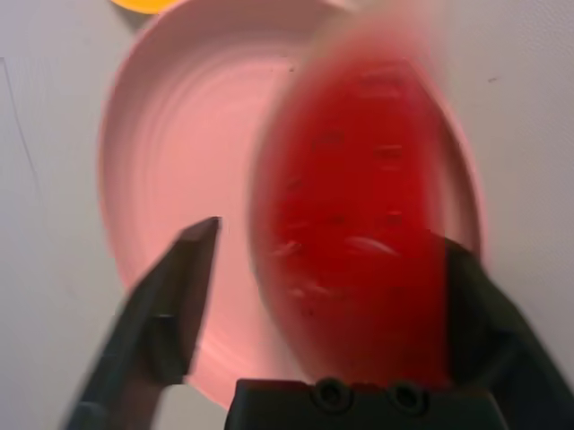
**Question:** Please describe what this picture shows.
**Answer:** A red wedge that looks like watermelon lies over a pink plate on a pale surface, with dark gripper fingers visible at the lower edge of the view.

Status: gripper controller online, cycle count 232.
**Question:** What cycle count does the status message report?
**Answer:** The status message reports a cycle count of 232.

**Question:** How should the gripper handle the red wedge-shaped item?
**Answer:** It should grasp the item gently to avoid crushing it.

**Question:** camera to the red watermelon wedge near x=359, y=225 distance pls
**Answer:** Around 10.8 cm.

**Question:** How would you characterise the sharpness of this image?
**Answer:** Blurry and low in detail

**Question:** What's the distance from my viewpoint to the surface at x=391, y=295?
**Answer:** Around 10.8 cm.

